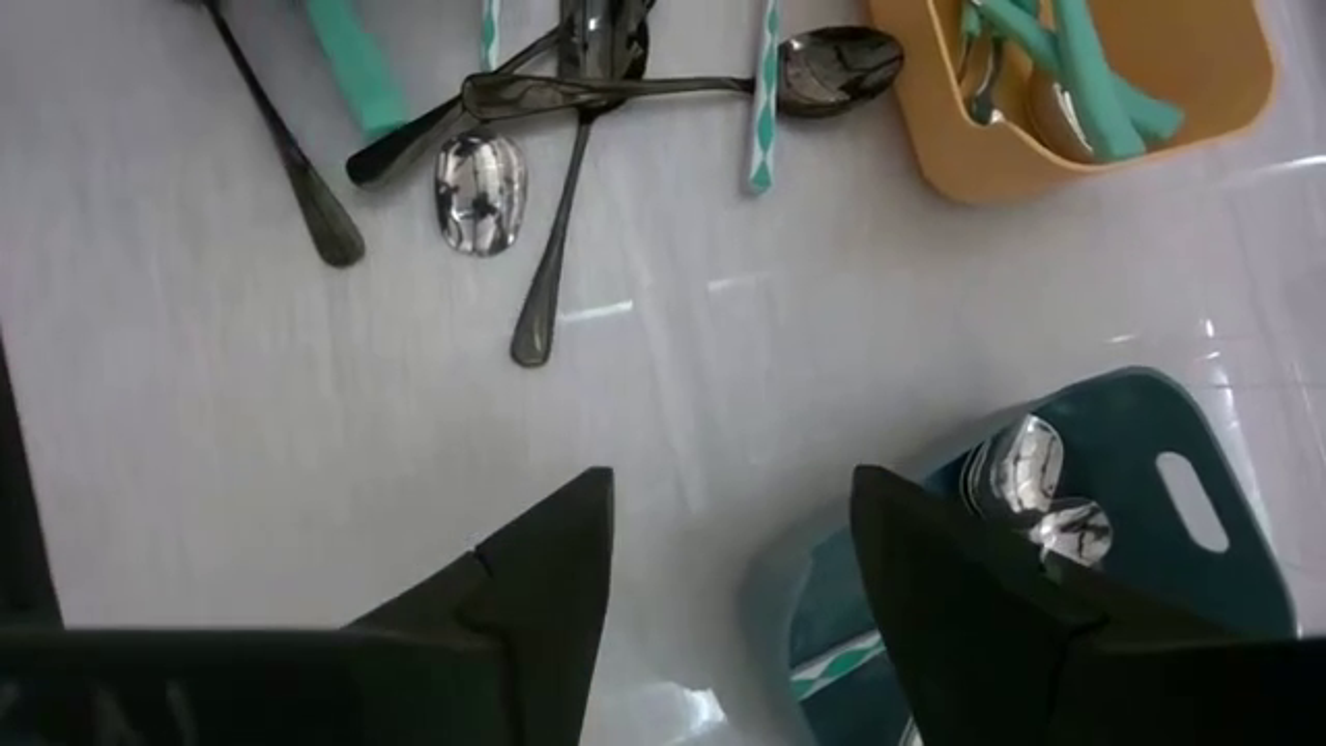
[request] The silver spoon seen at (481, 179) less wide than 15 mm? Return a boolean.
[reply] false
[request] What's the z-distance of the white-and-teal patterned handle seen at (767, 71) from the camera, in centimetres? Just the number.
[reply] 31.3
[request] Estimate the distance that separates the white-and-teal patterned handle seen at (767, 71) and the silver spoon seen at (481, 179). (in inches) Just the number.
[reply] 5.6
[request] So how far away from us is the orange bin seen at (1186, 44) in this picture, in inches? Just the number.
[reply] 12.4
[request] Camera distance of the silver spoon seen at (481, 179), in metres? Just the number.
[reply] 0.279
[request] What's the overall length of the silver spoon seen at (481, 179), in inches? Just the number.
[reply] 2.1
